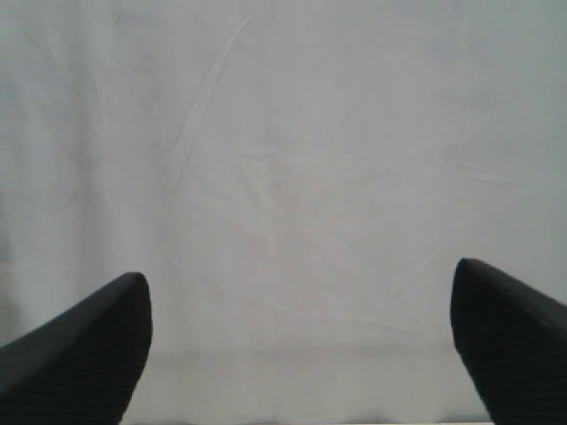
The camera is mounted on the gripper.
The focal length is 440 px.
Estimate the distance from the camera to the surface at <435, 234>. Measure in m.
0.681
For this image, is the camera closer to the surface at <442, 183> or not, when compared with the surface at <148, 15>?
yes
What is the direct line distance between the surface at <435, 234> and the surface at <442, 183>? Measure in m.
0.079
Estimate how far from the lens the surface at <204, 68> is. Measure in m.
0.769
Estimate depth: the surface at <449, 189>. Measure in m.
0.679
